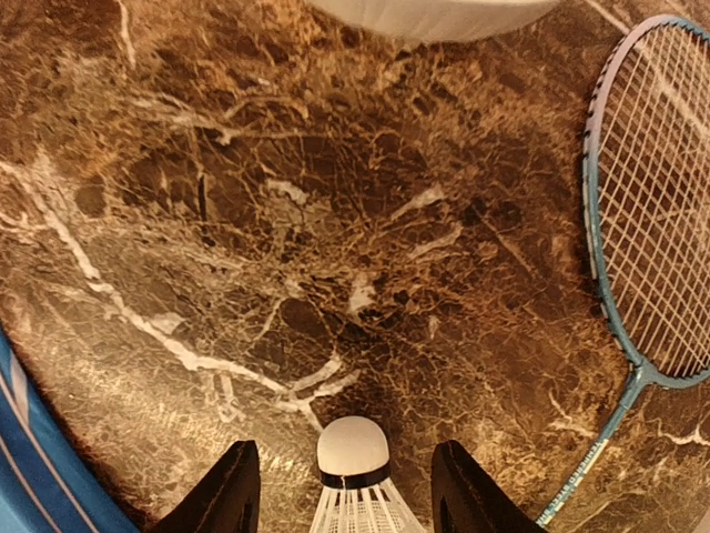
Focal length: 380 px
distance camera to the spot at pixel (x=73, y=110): 12 cm.
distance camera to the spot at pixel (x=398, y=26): 10 cm.
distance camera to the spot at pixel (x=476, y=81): 14 cm.
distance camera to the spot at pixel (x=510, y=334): 15 cm.
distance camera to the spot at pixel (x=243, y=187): 13 cm.
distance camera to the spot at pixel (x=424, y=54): 13 cm.
